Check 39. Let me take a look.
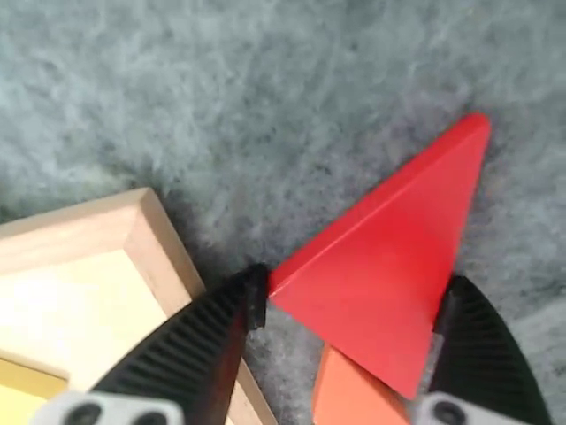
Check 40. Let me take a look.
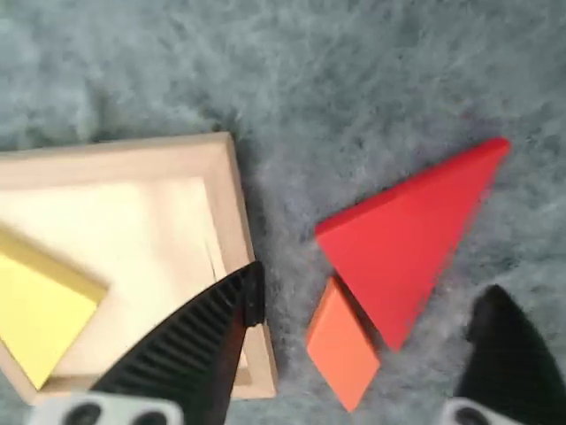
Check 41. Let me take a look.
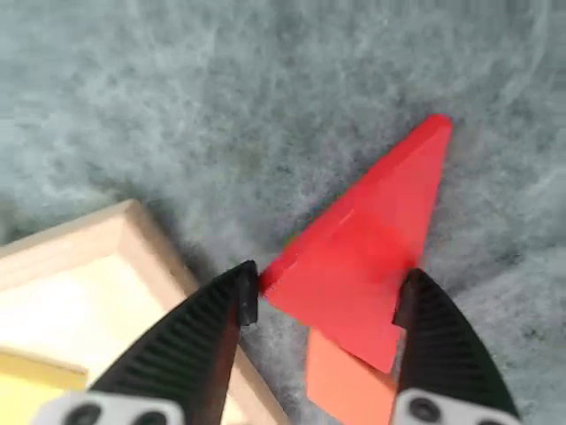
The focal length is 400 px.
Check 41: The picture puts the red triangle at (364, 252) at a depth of 10.9 cm.
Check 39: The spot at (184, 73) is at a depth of 8.6 cm.
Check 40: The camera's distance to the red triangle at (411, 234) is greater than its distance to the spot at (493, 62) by 2.0 cm.
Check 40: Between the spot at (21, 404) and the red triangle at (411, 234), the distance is 21.3 cm.
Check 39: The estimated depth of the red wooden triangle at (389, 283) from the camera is 10.6 cm.
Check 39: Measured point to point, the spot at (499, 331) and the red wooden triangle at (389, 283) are 2.7 cm apart.
